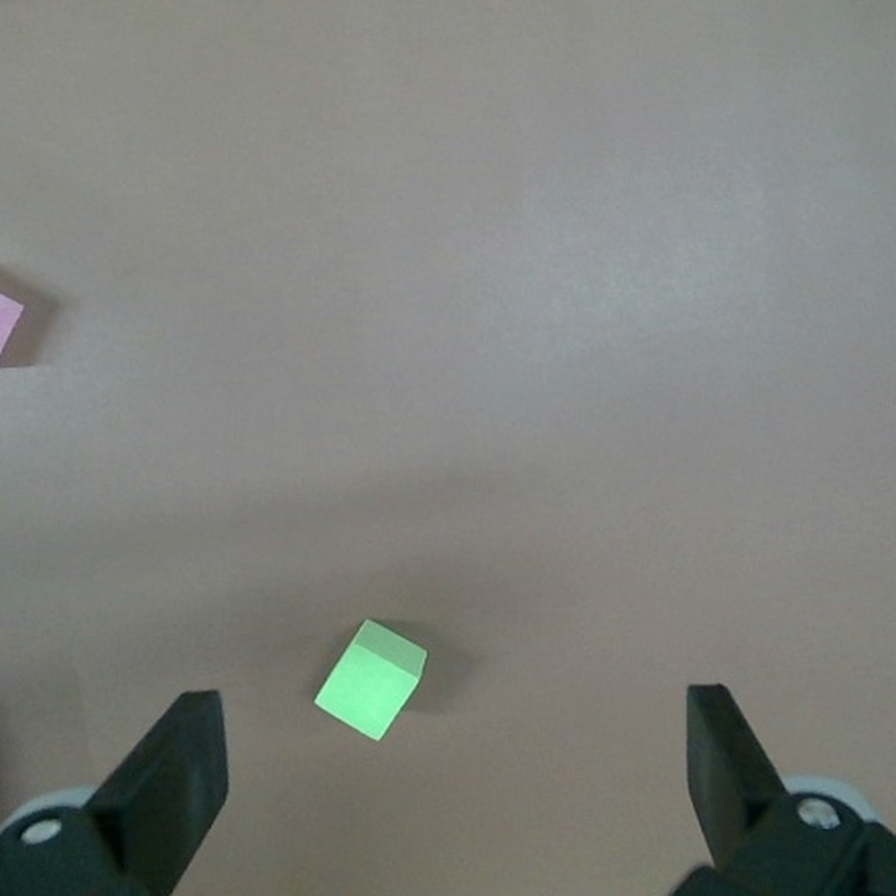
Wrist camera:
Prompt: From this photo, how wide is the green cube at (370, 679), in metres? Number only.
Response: 0.063

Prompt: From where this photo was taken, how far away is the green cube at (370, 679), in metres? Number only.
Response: 0.611

